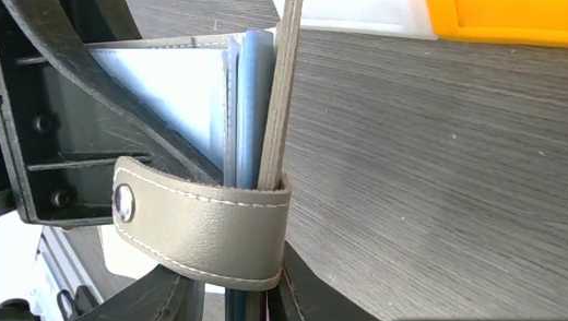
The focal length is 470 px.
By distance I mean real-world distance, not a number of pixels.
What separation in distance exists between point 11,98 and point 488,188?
217 millimetres

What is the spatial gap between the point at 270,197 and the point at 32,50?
0.376 ft

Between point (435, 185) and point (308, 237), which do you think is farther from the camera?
point (308, 237)

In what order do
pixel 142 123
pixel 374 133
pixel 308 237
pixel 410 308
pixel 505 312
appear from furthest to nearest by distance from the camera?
pixel 308 237, pixel 374 133, pixel 410 308, pixel 505 312, pixel 142 123

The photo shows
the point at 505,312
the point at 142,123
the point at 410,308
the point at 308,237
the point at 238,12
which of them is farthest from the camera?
the point at 238,12

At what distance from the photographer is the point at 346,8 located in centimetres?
28.1

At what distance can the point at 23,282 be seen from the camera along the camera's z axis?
74.3cm

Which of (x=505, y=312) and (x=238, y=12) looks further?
(x=238, y=12)

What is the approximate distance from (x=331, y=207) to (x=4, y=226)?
0.609 meters

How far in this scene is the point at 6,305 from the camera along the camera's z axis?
47.3 centimetres

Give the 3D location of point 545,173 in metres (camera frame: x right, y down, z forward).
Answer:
(0.120, 0.006, 0.227)

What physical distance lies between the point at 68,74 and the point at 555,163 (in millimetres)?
209

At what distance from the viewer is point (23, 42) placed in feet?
0.515

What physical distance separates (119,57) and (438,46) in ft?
0.664

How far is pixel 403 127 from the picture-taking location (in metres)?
0.286

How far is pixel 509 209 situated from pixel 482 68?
76 millimetres

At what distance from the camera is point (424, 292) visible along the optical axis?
258mm

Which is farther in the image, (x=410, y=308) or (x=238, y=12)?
(x=238, y=12)

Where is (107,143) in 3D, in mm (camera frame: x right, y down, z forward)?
(-58, -6, 152)

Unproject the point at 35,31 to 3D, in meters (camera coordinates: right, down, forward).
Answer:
(-0.075, -0.039, 0.139)

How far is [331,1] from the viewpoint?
28.8cm

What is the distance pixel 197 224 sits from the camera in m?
0.097

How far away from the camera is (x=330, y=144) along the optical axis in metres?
0.325
